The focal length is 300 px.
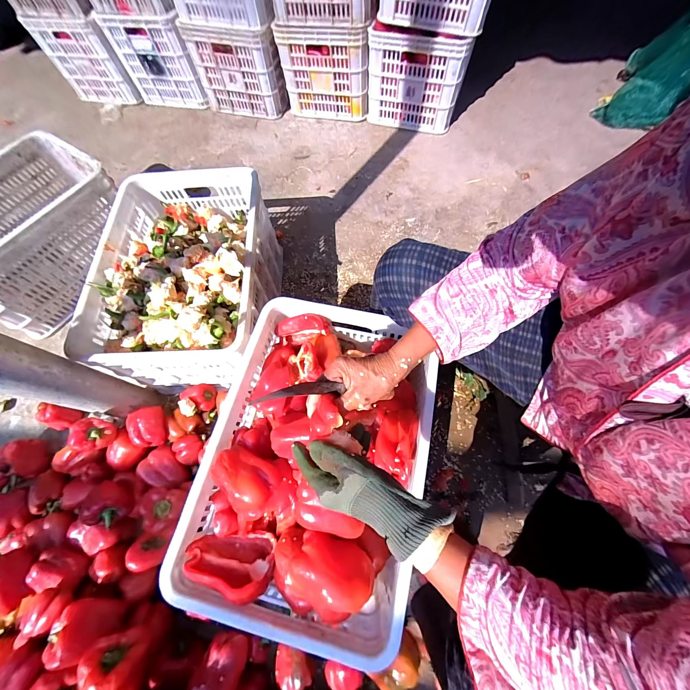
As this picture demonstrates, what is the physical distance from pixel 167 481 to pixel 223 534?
0.29 metres

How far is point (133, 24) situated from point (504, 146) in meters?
1.51

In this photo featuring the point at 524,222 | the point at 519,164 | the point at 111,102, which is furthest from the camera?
the point at 111,102

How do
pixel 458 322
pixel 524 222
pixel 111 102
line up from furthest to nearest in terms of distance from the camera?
1. pixel 111 102
2. pixel 458 322
3. pixel 524 222

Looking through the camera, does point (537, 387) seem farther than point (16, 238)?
No

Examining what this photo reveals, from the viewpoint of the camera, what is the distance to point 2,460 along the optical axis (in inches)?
28.17

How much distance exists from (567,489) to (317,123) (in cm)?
151.8

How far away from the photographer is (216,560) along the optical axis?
18.32 inches

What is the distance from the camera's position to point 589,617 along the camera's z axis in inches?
9.43

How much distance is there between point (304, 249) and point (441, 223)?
0.49m

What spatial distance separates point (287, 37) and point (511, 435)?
1542mm

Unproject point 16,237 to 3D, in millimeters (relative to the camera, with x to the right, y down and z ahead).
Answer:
(-846, -278, 762)

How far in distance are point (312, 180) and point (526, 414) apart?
1.07 metres

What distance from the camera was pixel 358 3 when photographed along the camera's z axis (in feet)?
3.34

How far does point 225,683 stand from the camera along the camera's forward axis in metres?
0.52

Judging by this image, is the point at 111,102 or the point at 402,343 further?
the point at 111,102

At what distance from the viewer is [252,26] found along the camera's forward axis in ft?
3.51

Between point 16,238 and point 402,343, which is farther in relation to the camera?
point 16,238

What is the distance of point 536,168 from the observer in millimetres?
1130

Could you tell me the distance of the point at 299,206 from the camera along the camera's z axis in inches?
42.91

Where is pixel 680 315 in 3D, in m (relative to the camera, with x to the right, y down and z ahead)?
(0.215, -0.019, 0.189)

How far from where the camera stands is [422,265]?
0.42 metres

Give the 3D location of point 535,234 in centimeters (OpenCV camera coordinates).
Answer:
(19.4, -11.3, 30.1)
